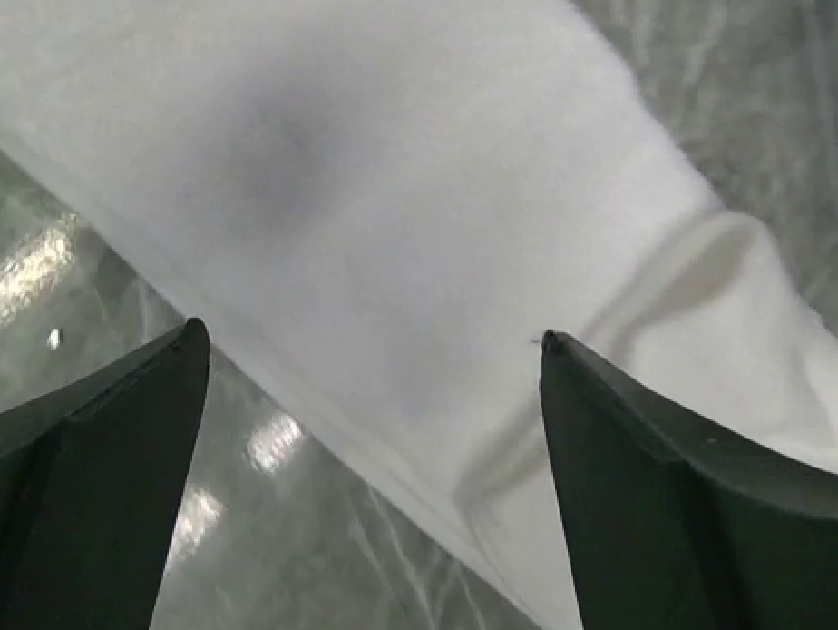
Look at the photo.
1. Which way to the white terry towel at 267,42 from the tool tip, left or right?
1. left
2. right
1
2. How deep is the white terry towel at 267,42 relative to the fingertips, in the gripper's pointing direction?
1. 159 mm
2. 92 mm
1
